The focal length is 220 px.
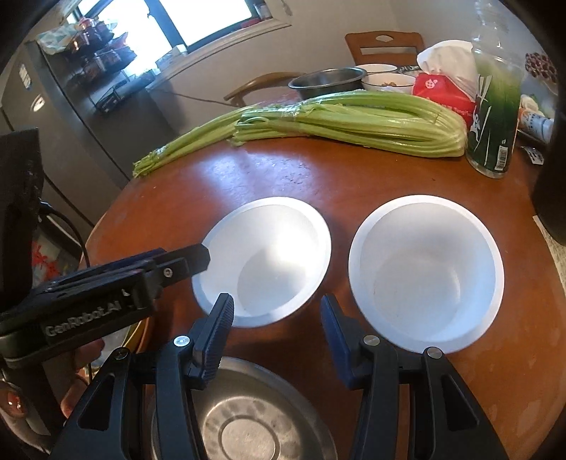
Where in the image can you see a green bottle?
[491, 116]

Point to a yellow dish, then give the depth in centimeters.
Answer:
[136, 336], 16.9 centimeters

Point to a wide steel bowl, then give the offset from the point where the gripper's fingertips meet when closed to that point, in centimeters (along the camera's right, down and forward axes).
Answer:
(254, 417), offset (-2.0, 10.0, -0.1)

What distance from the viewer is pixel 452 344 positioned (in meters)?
0.077

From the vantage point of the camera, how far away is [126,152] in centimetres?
81.5

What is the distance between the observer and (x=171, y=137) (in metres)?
1.171

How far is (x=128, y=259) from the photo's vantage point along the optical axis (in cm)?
14.3

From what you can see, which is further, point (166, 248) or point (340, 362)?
point (166, 248)

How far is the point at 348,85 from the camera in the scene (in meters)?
0.302

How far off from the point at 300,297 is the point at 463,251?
124mm

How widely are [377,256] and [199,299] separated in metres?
0.128

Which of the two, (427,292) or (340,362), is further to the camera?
(427,292)

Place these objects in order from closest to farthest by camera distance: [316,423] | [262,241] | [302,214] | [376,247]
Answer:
[316,423]
[376,247]
[302,214]
[262,241]

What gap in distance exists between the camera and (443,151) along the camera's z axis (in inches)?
7.54

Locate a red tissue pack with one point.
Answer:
(442, 92)

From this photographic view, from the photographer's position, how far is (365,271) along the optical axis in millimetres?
124

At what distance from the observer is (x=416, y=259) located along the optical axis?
0.476ft

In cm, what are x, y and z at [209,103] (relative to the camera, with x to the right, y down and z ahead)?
(-43.0, -85.5, 109.8)

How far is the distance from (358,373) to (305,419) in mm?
59

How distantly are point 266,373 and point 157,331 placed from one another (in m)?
0.165

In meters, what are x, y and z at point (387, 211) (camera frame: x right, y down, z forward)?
(0.075, -0.021, 0.137)
